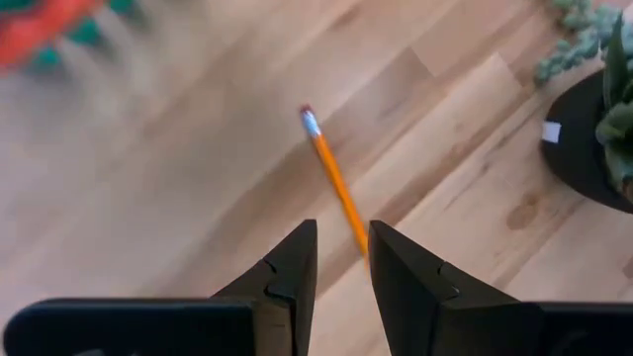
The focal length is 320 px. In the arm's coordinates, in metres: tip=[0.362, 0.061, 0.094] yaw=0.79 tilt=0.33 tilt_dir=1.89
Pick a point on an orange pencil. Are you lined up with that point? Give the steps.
Orange pencil: at (335, 180)
Spot straight below the gripper: (308, 200)
Offset right in the picture ≈ 0.018 m
Offset up in the picture ≈ 0.013 m
Picture right, in the arm's axes = (cos(yaw), sin(yaw)) = (cos(0.79), sin(0.79)) = (0.704, 0.710)
Picture up, in the arm's axes = (-sin(yaw), cos(yaw)) = (-0.710, 0.704)
Move = offset right × picture right + offset up × picture up = 0.018 × (0.704, 0.710) + 0.013 × (-0.710, 0.704) = (0.003, 0.022) m
New position = tip + move = (0.362, 0.061) + (0.003, 0.022) = (0.365, 0.083) m
Distance to move = √(0.003² + 0.022²) = 0.022 m
Lined up (within 0.02 m)? 0.022 ≥ 0.02, so no
